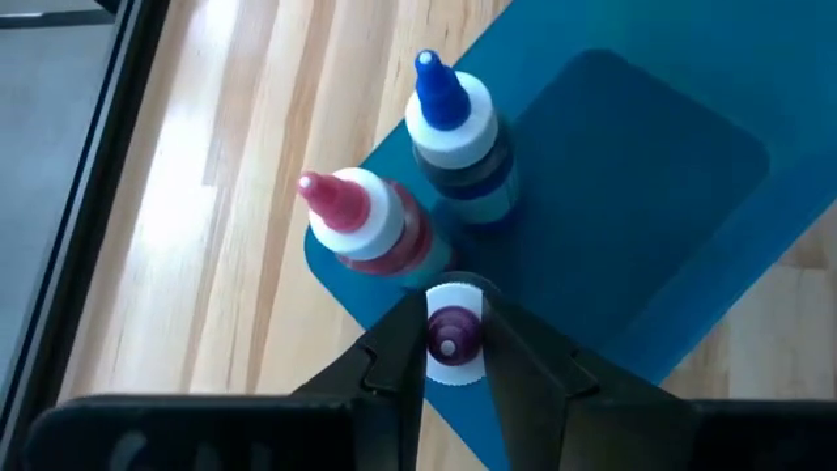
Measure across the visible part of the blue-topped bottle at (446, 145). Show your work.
Actual span ≈ 2.8 cm
Edge pixels: (418, 160), (499, 119)
Apparent span = √((499 - 418)² + (160 - 119)²) = 91 px
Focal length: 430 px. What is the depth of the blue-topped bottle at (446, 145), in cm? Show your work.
Distance = focal length · actual span / apparent span = 430 · 2.8 / 91 = 13.2 cm
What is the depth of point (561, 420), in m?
0.062
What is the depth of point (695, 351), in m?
0.178
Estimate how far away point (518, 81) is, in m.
0.217
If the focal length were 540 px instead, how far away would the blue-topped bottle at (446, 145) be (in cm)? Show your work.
Distance = focal length · actual span / apparent span = 540 · 2.8 / 91 = 16.6 cm
